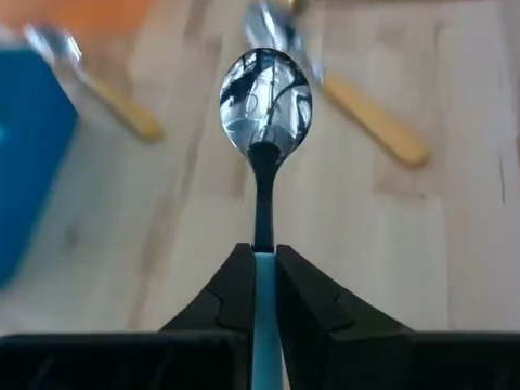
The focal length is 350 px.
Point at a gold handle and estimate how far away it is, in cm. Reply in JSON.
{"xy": [388, 130], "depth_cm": 24.9}
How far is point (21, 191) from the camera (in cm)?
25.8
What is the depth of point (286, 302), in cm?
8.0
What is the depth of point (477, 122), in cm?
24.3
